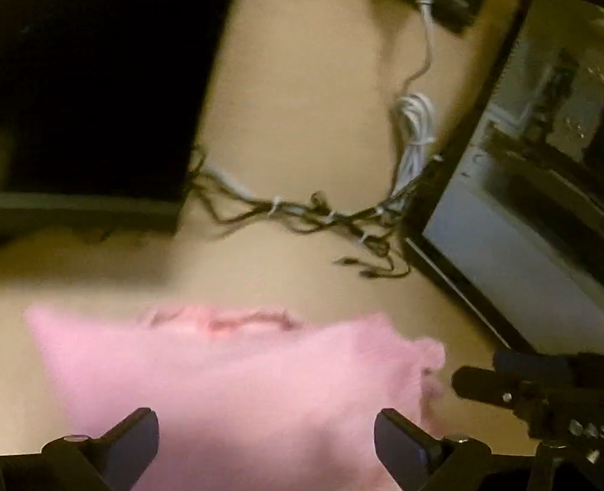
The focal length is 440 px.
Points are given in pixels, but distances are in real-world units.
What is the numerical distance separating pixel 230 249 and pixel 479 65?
0.415 m

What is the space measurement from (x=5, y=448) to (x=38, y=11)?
7.94 inches

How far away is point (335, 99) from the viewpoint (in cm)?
48.5

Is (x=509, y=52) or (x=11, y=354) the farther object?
(x=509, y=52)

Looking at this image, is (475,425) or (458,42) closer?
(475,425)

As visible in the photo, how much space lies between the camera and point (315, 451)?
0.232 metres

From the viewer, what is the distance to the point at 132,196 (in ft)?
0.695

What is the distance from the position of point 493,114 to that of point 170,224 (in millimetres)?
409

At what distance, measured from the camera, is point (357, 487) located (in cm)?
22.4

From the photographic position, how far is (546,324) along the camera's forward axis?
41.7 centimetres

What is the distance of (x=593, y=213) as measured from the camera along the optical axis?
1.266 feet

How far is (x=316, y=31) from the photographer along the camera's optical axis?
0.428 metres

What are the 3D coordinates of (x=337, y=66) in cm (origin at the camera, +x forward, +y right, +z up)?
(46.3, 4.1, 19.6)

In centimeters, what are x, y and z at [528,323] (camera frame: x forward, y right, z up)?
(43.5, 24.4, -7.5)

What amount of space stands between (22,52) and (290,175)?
0.372m

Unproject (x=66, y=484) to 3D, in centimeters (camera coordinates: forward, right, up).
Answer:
(6.8, -4.5, -4.5)

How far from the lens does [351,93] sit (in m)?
0.490

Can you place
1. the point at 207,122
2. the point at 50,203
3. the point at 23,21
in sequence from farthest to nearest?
the point at 207,122 → the point at 50,203 → the point at 23,21

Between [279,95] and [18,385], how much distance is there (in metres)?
0.362

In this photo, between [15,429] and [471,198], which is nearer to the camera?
[15,429]

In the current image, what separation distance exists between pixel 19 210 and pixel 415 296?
410mm

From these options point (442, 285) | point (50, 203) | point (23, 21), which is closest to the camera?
point (23, 21)

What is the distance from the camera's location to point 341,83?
18.75 inches
